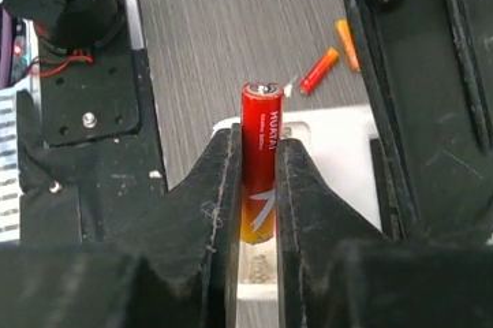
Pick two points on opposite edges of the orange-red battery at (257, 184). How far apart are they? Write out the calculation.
Actual span ≈ 3.8 cm
Edges: (255, 242), (263, 84)
Span in pixels = √((263 - 255)² + (242 - 84)²) = 158 px
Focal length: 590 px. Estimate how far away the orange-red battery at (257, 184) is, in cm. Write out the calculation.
Distance from the camera = focal length · actual span / span in pixels = 590 · 3.8 / 158 = 14.2 cm
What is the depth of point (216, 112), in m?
0.441
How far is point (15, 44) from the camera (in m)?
0.472
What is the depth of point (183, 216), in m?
0.089
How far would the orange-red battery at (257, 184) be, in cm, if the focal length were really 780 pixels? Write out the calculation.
Distance from the camera = focal length · actual span / span in pixels = 780 · 3.8 / 158 = 18.8 cm
